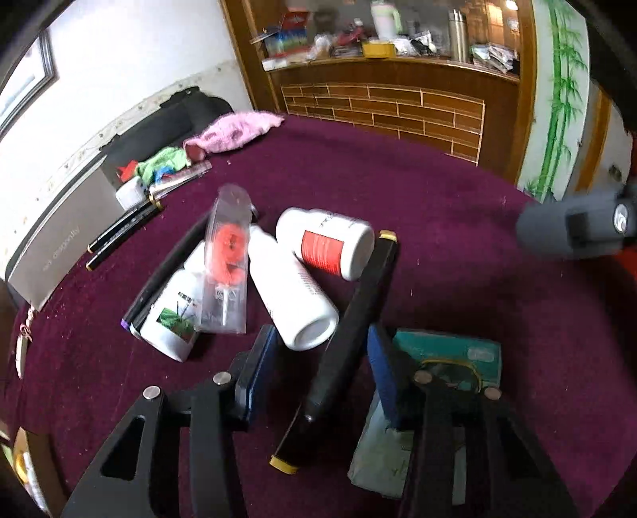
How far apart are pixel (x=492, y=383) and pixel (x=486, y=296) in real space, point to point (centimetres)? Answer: 6.2 cm or so.
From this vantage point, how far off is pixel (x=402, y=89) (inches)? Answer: About 23.4 in.
